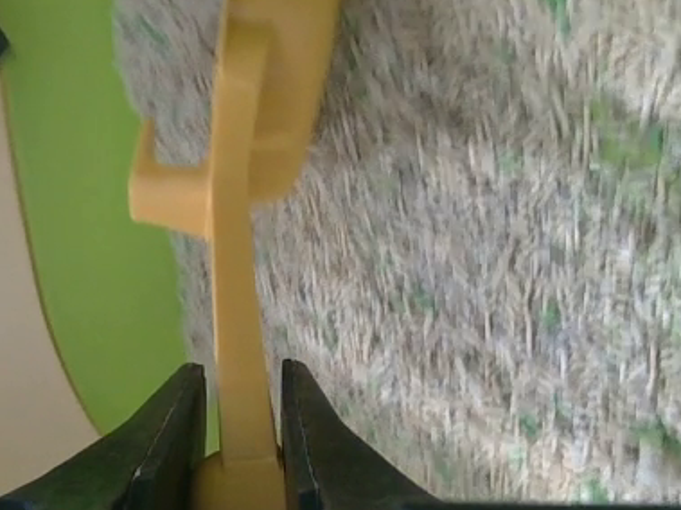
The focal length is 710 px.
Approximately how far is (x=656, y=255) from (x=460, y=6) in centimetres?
7.7

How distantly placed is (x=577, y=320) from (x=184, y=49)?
6.81 inches

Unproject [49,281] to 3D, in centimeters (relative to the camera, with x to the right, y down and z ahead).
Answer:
(-12.2, 1.1, 28.5)

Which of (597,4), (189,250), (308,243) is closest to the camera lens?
(597,4)

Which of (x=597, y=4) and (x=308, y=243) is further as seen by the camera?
(x=308, y=243)

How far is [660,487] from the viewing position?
17.8 centimetres

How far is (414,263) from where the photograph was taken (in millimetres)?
221

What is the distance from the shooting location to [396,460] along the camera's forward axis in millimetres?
250

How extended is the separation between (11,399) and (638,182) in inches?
9.63

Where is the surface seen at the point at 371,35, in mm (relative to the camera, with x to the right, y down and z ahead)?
(8, -63, 207)

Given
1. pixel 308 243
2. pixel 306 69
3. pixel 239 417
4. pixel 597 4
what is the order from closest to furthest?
1. pixel 239 417
2. pixel 597 4
3. pixel 306 69
4. pixel 308 243

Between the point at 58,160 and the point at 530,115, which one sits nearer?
the point at 530,115

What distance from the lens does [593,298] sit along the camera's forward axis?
181 mm

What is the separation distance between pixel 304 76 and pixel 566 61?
0.062 meters

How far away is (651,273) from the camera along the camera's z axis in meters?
0.168

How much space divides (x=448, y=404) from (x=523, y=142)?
8.9cm

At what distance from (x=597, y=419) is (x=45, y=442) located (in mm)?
217

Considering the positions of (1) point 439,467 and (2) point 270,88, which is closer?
(2) point 270,88

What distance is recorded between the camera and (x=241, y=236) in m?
0.155

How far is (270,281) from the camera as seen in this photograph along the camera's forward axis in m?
0.280

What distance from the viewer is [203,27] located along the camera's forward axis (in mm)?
256

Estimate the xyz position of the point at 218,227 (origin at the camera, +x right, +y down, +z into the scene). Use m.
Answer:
(-0.028, -0.006, 0.157)

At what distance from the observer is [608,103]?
0.163 metres
